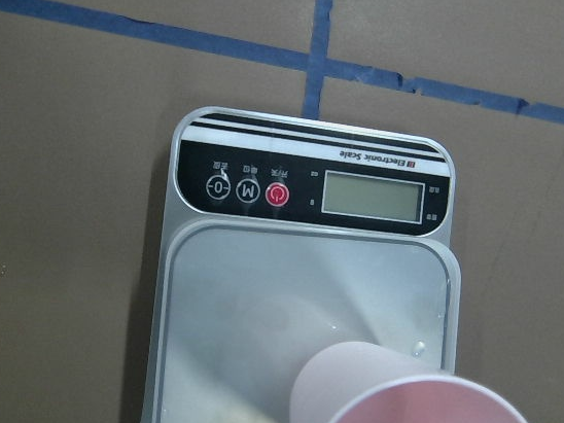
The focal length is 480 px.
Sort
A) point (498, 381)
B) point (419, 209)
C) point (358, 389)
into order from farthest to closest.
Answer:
point (498, 381), point (419, 209), point (358, 389)

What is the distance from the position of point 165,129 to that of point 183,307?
0.09 meters

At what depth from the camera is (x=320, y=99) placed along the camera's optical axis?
0.26 meters

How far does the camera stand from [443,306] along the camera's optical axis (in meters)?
0.24

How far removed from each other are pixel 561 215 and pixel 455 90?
0.332 ft

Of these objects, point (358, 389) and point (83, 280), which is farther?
point (83, 280)

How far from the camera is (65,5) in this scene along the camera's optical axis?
0.771ft

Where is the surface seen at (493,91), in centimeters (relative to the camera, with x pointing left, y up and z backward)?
(-12.4, 7.0, -28.6)

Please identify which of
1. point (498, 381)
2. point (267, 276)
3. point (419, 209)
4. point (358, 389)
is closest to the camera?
point (358, 389)

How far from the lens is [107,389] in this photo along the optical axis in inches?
9.23

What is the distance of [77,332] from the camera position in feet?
0.76

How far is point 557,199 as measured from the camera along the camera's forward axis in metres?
0.29

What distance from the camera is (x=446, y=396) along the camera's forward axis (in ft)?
0.69

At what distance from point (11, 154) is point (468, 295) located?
0.26 m

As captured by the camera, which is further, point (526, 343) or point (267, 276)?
point (526, 343)

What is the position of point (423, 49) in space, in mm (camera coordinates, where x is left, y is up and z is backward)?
(-80, 92, -277)

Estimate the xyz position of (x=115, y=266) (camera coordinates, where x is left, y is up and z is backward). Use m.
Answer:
(0.083, -0.027, -0.237)

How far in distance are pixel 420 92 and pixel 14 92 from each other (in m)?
0.21

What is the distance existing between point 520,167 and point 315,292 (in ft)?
0.51

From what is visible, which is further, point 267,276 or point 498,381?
point 498,381

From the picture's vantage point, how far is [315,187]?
240mm

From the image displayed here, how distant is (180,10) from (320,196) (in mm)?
120

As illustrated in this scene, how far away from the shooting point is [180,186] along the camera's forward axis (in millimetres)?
226
